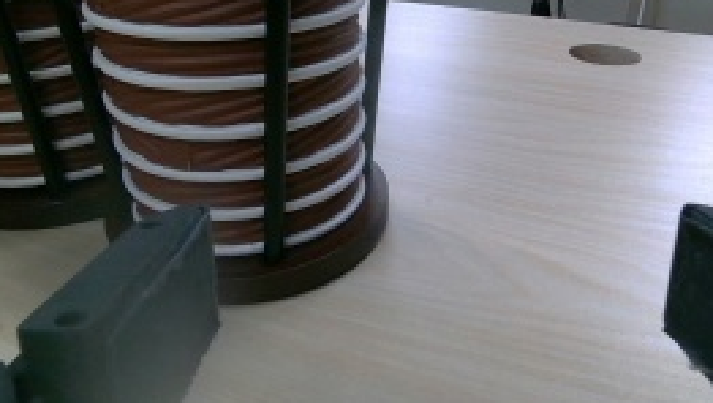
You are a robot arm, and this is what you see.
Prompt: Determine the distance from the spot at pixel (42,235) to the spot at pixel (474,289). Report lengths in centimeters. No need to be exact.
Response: 17 cm

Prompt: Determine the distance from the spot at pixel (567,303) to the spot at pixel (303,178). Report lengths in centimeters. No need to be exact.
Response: 10 cm

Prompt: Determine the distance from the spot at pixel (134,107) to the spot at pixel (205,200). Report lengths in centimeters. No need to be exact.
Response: 3 cm

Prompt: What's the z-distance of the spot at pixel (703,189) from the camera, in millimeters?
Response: 254 mm.

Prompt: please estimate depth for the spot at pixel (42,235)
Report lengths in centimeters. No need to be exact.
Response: 24 cm.

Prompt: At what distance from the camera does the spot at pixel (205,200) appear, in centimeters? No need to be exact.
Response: I'd estimate 19 cm.

